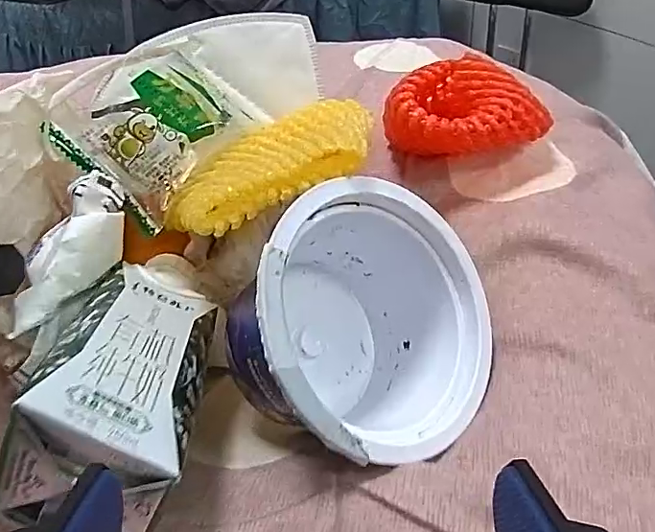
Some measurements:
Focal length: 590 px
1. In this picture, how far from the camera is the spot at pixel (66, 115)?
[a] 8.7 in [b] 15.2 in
[a]
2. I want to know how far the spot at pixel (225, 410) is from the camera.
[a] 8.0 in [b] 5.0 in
[a]
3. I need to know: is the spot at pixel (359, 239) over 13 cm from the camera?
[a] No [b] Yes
[b]
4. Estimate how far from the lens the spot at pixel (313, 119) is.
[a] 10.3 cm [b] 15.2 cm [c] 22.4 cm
[c]
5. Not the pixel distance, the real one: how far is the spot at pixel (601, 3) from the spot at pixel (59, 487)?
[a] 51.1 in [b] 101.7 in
[a]
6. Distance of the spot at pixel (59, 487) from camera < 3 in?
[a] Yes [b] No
[b]
